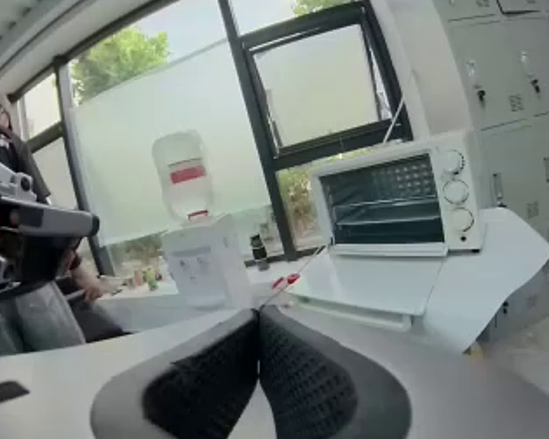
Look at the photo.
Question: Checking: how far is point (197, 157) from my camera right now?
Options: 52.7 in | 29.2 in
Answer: 52.7 in

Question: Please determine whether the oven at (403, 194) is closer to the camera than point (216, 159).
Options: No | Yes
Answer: Yes

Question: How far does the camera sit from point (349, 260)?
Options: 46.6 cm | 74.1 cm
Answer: 74.1 cm

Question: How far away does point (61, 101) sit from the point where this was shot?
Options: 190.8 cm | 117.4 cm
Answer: 190.8 cm

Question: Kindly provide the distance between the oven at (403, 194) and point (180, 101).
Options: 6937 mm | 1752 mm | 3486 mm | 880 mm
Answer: 1752 mm

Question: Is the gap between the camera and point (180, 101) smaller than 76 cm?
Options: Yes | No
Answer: No

